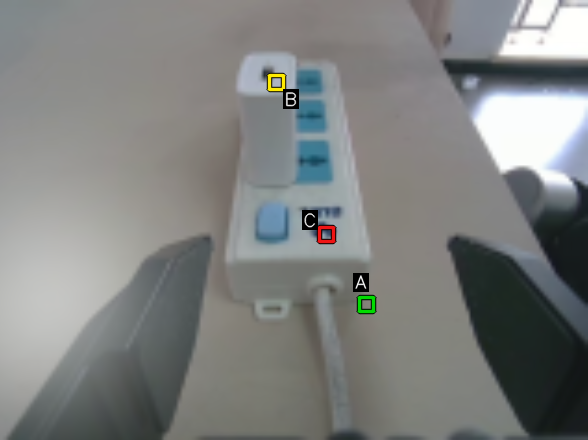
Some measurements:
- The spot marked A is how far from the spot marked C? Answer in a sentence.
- It comes to 41 millimeters.
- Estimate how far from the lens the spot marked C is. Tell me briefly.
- Roughly 149 millimeters from the viewpoint.
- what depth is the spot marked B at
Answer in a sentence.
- The spot marked B sits about 143 millimeters away.
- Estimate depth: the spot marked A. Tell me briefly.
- Around 165 millimeters.
